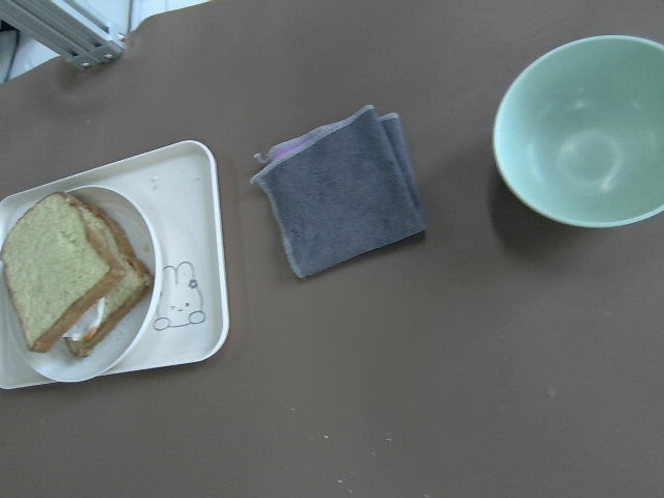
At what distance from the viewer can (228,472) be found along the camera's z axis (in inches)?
16.97

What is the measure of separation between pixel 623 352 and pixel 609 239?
0.08m

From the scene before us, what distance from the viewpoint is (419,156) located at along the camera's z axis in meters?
0.42

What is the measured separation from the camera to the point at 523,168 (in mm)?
365

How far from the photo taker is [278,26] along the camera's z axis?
0.49 m

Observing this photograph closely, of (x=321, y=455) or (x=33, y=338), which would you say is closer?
(x=321, y=455)

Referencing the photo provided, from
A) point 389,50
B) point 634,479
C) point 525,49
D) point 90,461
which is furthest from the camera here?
point 90,461

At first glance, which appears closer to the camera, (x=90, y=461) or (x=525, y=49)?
(x=525, y=49)

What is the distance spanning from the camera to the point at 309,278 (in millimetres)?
435

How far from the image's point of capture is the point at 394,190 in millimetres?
409

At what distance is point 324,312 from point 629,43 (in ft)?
1.00

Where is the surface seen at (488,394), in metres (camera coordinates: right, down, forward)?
(0.119, 0.114, 0.370)

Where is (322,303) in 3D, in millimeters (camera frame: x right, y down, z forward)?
(-10, 50, 427)

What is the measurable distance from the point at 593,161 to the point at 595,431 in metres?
0.20

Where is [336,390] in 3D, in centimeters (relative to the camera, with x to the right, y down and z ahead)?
(0.3, 12.3, 41.0)

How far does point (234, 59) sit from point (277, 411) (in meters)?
0.35

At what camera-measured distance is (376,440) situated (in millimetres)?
393

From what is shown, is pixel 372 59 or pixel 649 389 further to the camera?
pixel 372 59

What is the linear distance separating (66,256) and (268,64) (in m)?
0.27

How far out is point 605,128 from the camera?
14.27 inches

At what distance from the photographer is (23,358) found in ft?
1.75

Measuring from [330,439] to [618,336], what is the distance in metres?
0.24

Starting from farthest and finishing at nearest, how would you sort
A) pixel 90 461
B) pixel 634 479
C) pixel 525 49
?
pixel 90 461 > pixel 525 49 > pixel 634 479
